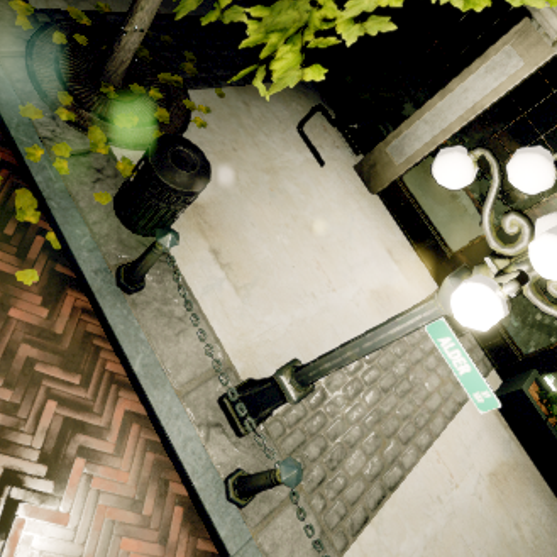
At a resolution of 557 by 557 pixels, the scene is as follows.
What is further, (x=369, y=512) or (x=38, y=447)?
(x=369, y=512)

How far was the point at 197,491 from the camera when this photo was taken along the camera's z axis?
14.9 feet

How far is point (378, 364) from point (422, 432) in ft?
2.80

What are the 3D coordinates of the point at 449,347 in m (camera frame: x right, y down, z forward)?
(1.07, 0.41, 3.47)

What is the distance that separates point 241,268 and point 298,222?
1.20m

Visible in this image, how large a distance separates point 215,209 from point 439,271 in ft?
11.3

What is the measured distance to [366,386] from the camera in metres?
6.09

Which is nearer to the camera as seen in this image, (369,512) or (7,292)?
(7,292)

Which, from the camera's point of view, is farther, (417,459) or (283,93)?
(283,93)

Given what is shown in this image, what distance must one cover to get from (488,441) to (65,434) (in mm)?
4936

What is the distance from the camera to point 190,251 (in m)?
5.48

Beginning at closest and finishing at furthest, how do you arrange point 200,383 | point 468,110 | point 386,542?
1. point 200,383
2. point 386,542
3. point 468,110

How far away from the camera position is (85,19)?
5.94 meters

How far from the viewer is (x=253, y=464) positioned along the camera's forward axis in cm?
492

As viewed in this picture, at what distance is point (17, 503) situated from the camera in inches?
155

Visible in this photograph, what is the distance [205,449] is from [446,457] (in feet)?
9.79

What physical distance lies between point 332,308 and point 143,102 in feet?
10.5

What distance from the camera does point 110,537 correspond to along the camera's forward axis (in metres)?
4.20

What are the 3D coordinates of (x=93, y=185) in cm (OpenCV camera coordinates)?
(-178, -92, 515)

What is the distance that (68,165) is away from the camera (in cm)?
508

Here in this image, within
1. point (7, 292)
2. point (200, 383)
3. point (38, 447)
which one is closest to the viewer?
point (38, 447)

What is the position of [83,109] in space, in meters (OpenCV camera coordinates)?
(-2.02, -1.77, 5.43)

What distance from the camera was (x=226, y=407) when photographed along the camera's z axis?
16.1 ft
